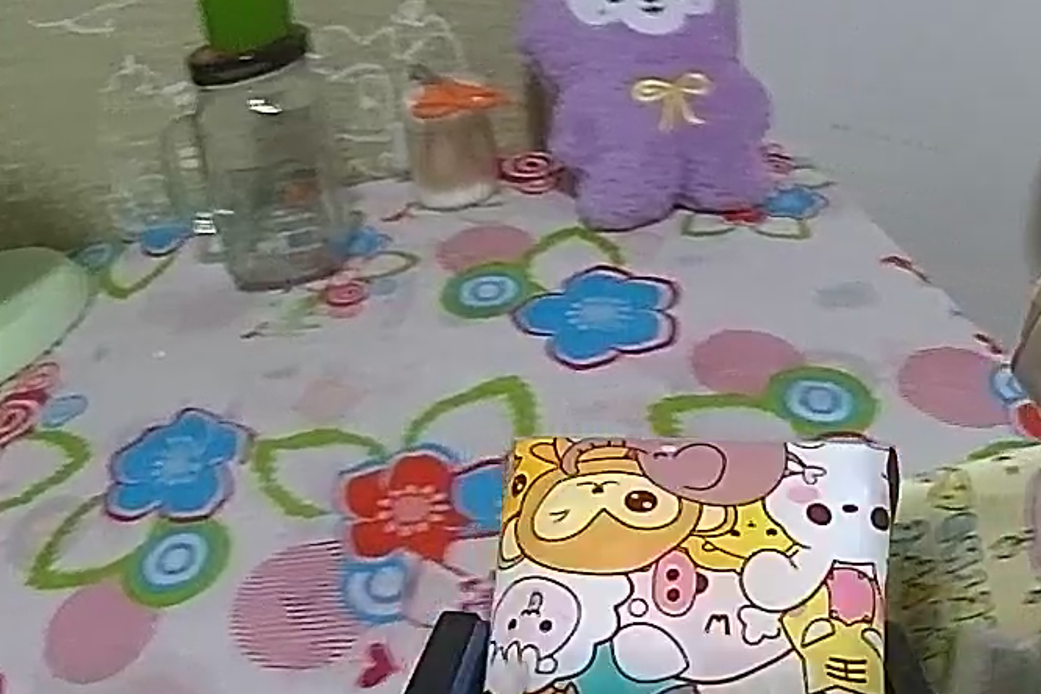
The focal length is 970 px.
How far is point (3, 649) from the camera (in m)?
0.30
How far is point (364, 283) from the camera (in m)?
0.52
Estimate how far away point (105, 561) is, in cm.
34.6
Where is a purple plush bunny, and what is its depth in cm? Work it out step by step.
Pixel: (630, 21)
Edges: (552, 86), (736, 37)
Size in pixels = √((736 - 552)² + (86 - 37)²) = 190 px
True size ≈ 11.4 cm
Distance = focal length · true size / size in pixels = 970 · 11.4 / 190 = 58.2 cm
